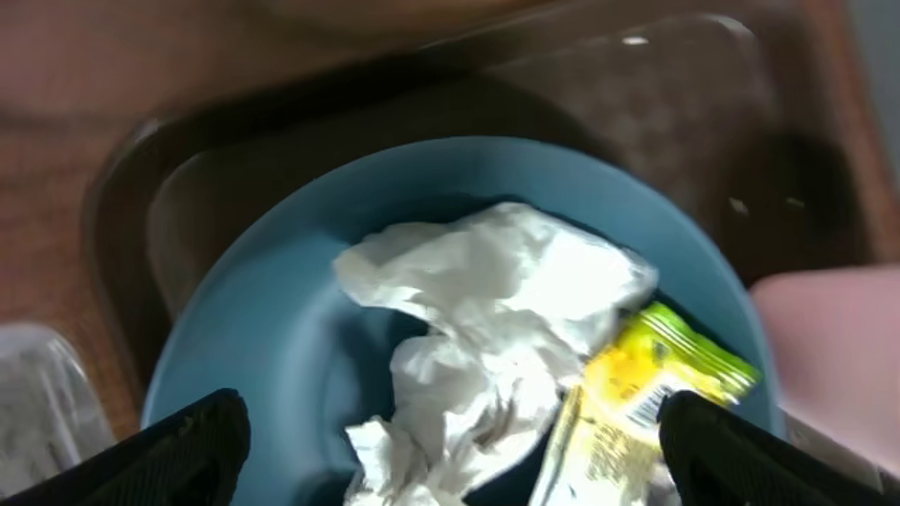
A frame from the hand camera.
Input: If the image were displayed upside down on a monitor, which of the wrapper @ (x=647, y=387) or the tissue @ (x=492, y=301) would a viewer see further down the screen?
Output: the tissue
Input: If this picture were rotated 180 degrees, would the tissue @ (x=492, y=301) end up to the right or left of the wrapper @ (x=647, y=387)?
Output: right
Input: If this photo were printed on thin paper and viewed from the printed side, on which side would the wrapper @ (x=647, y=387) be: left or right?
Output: right
